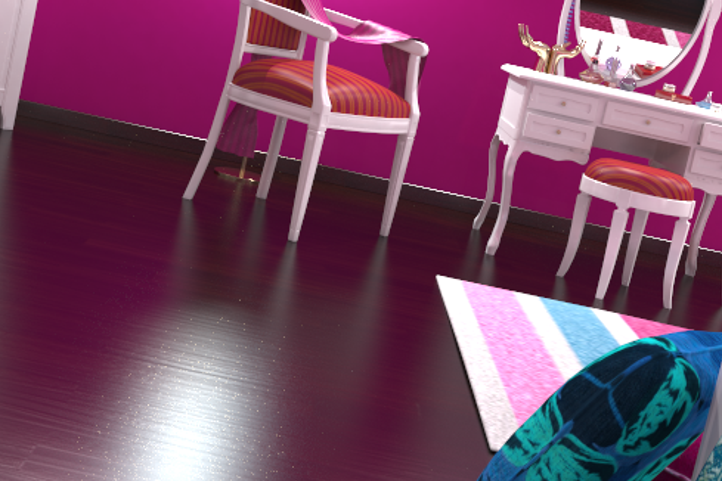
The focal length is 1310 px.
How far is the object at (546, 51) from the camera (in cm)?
447.6
